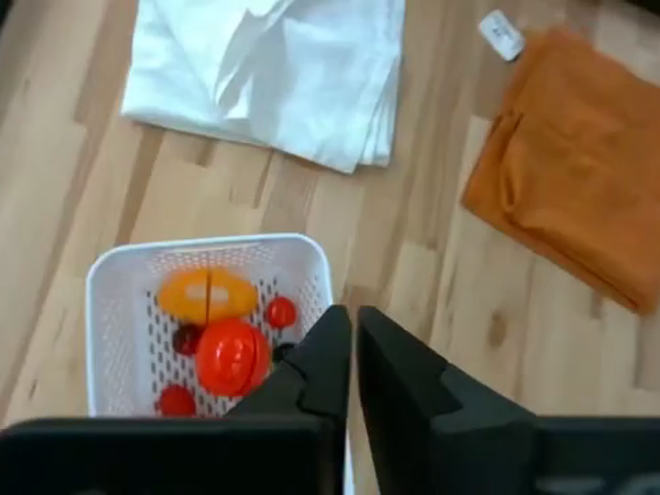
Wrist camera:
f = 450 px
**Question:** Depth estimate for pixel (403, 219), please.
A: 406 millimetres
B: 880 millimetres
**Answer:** A

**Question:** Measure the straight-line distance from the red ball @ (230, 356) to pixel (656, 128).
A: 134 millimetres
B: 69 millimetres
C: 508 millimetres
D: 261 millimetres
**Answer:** C

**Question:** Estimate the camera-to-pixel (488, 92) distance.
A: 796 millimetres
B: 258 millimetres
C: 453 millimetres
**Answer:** C

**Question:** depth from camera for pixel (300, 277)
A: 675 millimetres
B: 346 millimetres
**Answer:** B

